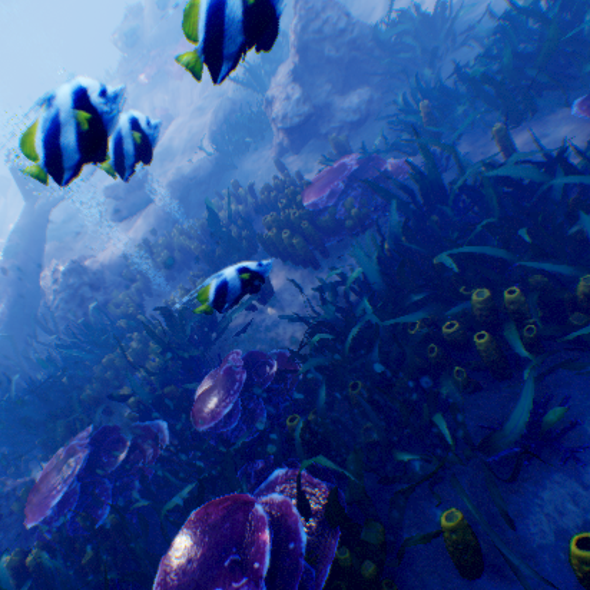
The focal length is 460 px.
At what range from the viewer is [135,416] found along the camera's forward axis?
6.13 m

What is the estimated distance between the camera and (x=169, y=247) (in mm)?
9283

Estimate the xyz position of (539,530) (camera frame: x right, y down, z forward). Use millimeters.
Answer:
(1641, 1620, 3268)

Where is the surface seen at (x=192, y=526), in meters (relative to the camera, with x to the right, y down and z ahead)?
(-0.70, 1.59, 2.96)

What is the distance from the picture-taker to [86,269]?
980cm

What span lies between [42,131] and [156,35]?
22.5 meters

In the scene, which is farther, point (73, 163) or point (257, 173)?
point (257, 173)

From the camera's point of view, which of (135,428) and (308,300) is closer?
(135,428)

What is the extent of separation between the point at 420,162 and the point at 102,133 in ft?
18.8

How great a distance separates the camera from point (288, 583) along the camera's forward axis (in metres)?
2.76

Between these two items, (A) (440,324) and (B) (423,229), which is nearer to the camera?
(A) (440,324)

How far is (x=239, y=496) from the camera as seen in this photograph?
3126mm

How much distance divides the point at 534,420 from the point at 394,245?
92.3 inches

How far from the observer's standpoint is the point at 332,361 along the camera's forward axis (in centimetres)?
467

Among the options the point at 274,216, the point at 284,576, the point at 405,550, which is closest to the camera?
the point at 284,576

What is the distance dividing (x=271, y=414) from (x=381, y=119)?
6.20 metres

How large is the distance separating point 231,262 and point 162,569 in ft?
19.3

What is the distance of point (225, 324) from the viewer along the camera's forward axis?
636 centimetres

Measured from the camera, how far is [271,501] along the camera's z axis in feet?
10.8

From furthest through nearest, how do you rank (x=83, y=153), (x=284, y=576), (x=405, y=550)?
(x=405, y=550), (x=284, y=576), (x=83, y=153)

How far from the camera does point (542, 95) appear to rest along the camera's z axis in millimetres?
6609

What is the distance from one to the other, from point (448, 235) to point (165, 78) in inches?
748

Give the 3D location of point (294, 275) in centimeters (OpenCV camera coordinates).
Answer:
(-5, -27, 698)
